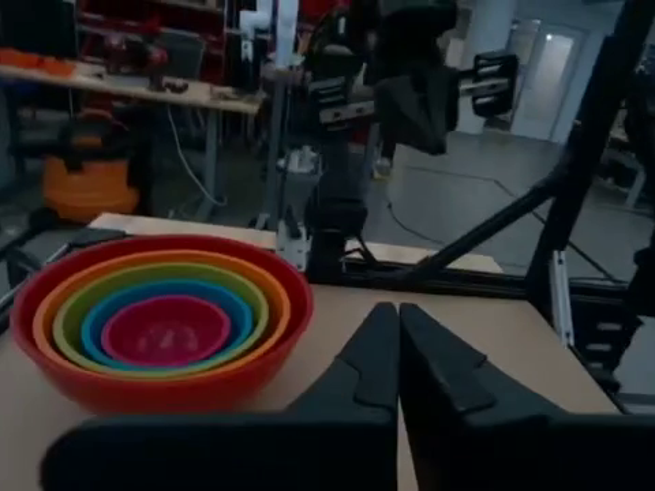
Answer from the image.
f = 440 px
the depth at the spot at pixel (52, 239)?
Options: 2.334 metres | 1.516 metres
2.334 metres
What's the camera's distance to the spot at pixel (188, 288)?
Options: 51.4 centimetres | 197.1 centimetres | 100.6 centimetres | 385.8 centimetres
51.4 centimetres
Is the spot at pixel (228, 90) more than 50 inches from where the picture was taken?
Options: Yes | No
Yes
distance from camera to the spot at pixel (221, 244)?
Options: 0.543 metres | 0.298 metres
0.543 metres
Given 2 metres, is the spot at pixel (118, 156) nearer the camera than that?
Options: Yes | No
No
